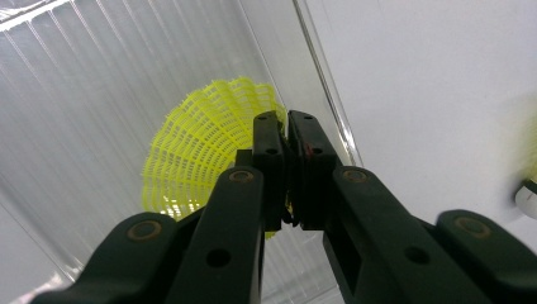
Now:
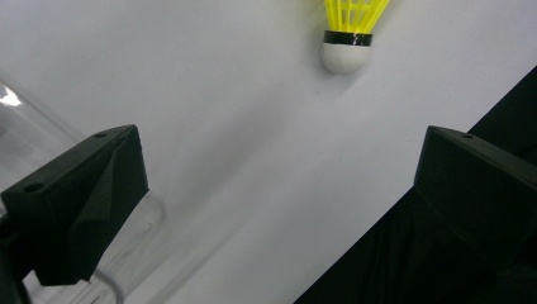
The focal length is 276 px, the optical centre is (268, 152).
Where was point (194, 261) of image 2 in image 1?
out of view
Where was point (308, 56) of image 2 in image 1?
[501, 188]
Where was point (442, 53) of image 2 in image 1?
out of view
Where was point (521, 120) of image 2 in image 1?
out of view
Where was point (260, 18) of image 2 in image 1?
[486, 152]
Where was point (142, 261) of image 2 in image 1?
out of view
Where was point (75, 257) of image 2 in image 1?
on the gripper
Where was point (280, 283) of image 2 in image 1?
out of view
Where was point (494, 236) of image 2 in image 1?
on the gripper
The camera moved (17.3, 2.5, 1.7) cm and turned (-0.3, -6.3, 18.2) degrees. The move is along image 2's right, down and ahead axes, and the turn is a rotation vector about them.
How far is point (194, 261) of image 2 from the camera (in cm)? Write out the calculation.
In image 1: out of view, so can't triangulate
Depth ≈ 18.3 cm
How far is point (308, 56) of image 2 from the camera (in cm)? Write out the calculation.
In image 1: (501, 188)
Lens distortion: small
Corrected for the turn = (501, 188) rotated by (0.3, 6.3, -18.2) degrees = (558, 103)
Parallax in x = 558 - 308 = 250 px
Pixels from centre = 558 - 268 = 290 px
Depth = (focal length × move right - pixels from centre × move ahead) / parallax = (276 × 17.3 - 290 × 1.7) / 250 = (4774.8 - 493) / 250 = 4281.8 / 250 = 17.1 cm
